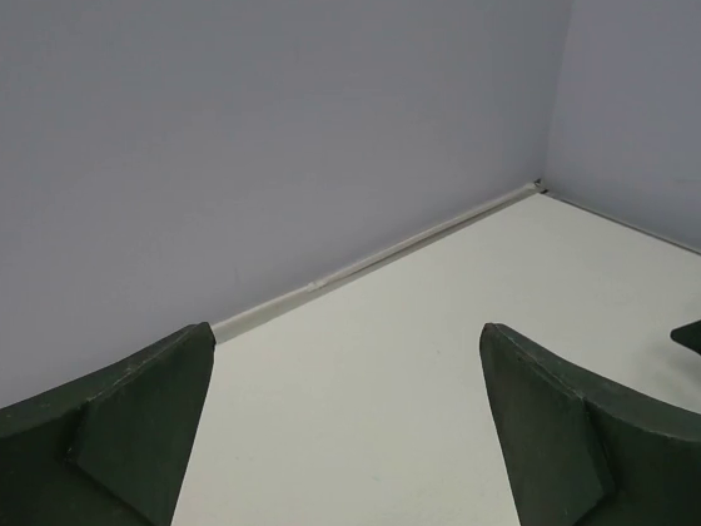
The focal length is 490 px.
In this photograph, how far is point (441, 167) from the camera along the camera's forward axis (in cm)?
82.1

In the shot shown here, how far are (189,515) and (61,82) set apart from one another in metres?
0.418

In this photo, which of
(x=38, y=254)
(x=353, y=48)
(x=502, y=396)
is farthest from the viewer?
(x=353, y=48)

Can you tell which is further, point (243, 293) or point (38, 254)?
point (243, 293)

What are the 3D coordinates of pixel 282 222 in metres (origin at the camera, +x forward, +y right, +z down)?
(0.678, -0.093, -0.055)

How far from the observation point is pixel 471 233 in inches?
33.00

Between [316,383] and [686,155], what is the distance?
689 mm

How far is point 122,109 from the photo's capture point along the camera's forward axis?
0.499 meters

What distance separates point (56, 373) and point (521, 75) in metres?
0.824

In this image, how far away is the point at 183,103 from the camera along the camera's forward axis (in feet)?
1.746

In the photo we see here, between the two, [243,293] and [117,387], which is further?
[243,293]

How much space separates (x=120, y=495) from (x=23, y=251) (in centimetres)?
50.0

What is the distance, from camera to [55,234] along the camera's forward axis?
1.683 feet

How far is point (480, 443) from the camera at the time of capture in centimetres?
49.3

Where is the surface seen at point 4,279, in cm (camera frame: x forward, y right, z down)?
(50.3, -35.1, 1.7)

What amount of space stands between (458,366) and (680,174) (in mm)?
532

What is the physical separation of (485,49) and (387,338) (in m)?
0.475

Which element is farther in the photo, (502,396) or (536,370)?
(502,396)

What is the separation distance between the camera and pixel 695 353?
57.0cm

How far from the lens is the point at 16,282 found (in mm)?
511

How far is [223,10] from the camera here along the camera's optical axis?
20.25 inches

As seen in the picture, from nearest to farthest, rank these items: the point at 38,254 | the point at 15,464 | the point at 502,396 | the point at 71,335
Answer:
1. the point at 15,464
2. the point at 502,396
3. the point at 38,254
4. the point at 71,335

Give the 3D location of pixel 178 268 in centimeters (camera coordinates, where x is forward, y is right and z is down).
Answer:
(61.5, -21.4, 0.7)
